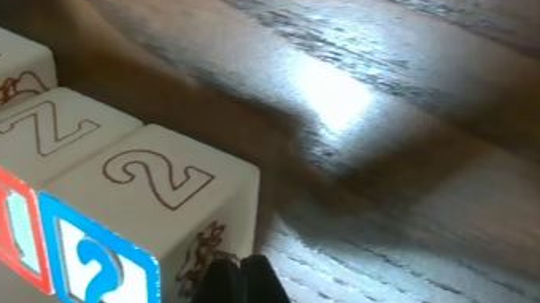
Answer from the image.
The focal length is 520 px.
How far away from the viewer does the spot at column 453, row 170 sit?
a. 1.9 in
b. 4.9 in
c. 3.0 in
c.
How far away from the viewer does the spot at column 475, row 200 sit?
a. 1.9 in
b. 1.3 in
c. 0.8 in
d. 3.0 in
d.
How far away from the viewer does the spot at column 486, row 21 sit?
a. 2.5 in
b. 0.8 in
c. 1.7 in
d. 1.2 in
a.
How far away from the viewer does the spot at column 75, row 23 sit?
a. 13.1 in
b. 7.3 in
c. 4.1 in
c.
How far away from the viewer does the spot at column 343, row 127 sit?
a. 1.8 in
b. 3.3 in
b.
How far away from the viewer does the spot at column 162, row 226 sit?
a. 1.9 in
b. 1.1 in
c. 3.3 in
c.
